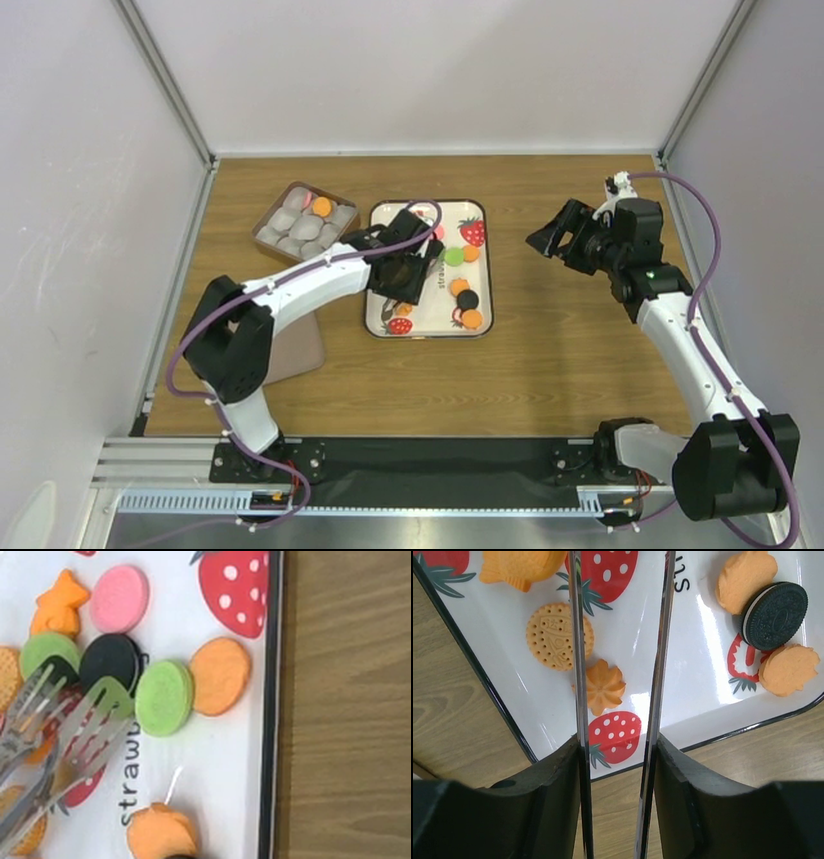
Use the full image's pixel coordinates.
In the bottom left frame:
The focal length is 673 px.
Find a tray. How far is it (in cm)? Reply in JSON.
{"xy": [249, 781], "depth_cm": 36.0}
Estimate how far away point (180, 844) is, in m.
0.37
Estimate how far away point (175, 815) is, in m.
0.37
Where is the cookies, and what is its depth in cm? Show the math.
Location: (163, 699)
Endpoints: (165, 659), (165, 736)
Size in pixels = 736 - 659 = 77 px
True size ≈ 4.5 cm
Distance = focal length * true size / size in pixels = 673 * 4.5 / 77 = 39.3 cm
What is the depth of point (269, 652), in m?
0.35
